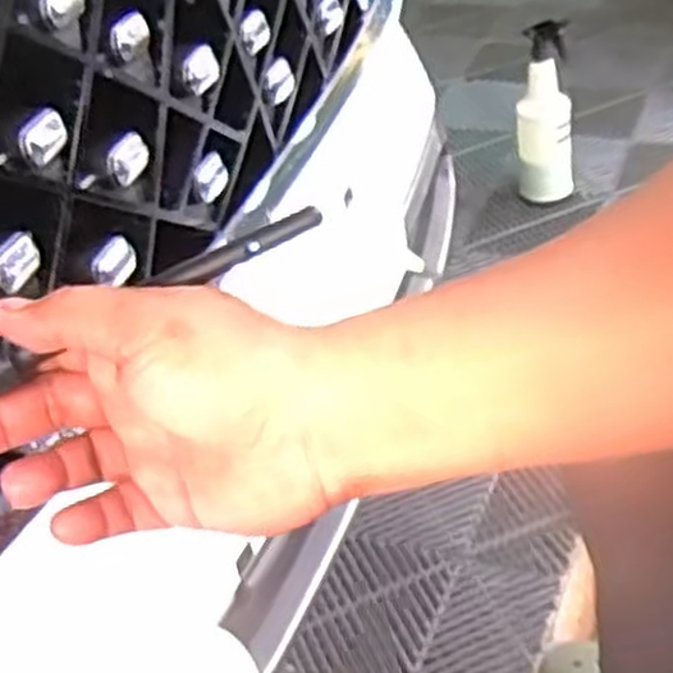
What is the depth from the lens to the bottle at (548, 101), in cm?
165.9
